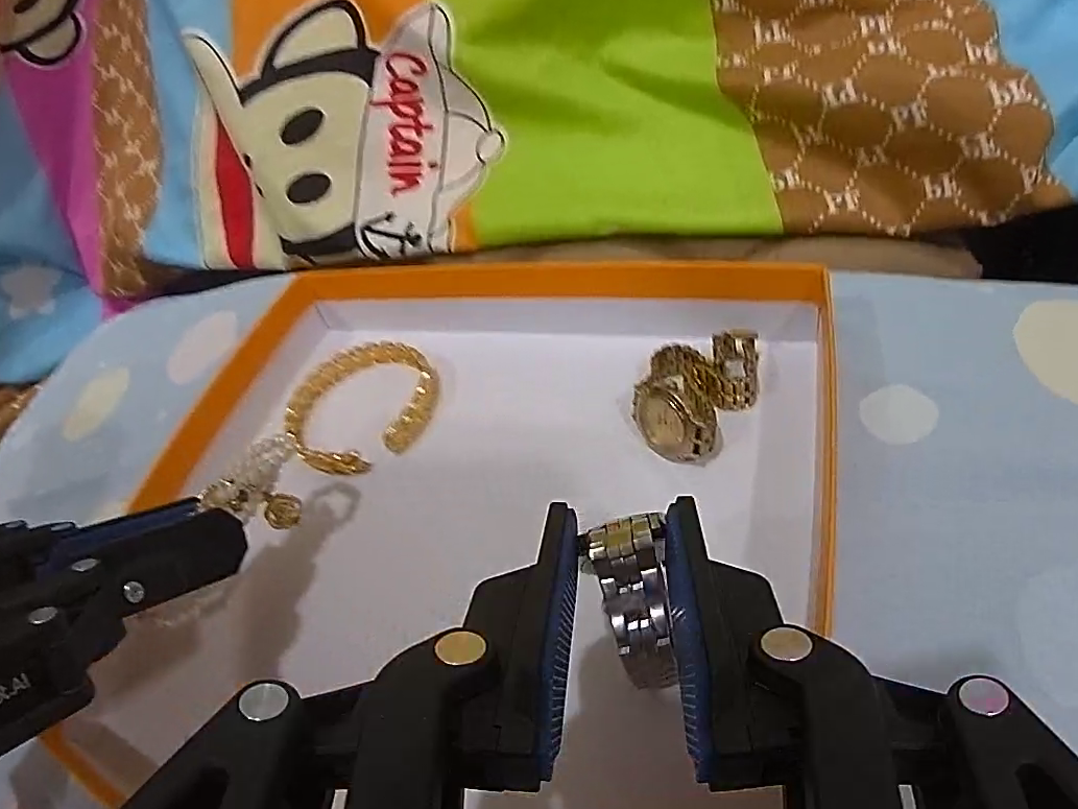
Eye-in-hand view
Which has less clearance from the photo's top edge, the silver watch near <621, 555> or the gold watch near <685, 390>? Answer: the gold watch
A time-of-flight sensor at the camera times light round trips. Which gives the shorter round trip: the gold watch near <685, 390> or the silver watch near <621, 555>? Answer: the silver watch
